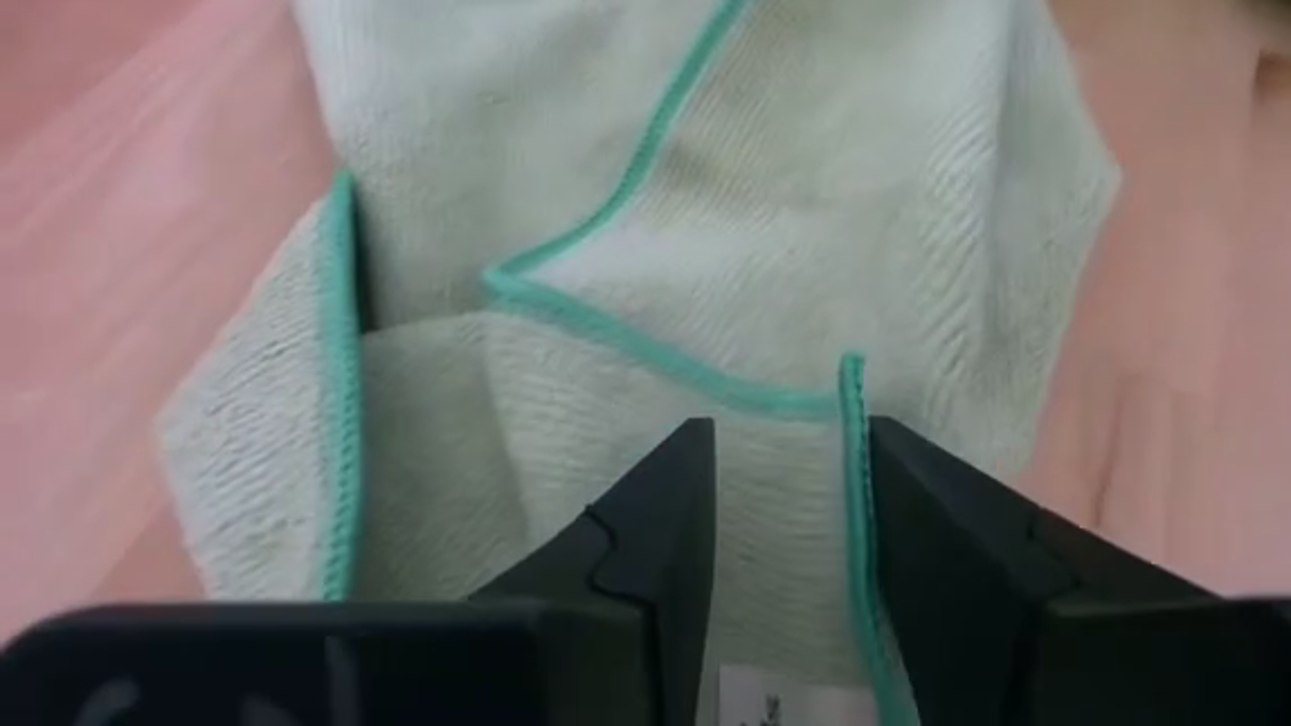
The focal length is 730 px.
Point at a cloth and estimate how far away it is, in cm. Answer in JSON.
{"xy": [486, 70], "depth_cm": 16.9}
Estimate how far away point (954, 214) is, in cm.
14.5
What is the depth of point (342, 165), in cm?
14.5
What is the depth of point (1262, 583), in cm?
14.6
